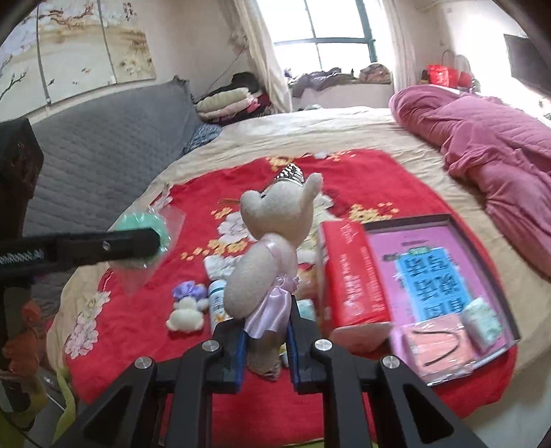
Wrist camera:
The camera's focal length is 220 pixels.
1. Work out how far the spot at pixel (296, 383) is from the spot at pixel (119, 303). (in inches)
19.0 in.
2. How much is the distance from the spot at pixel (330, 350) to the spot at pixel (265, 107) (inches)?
86.0 in.
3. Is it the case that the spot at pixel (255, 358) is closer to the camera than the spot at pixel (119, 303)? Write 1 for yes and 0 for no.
1
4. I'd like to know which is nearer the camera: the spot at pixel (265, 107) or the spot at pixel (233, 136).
The spot at pixel (233, 136).
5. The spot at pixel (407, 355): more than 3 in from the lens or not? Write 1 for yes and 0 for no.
1
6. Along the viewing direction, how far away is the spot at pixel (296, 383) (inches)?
2.4 in.
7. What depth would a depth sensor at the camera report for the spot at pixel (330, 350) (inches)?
2.8 in.
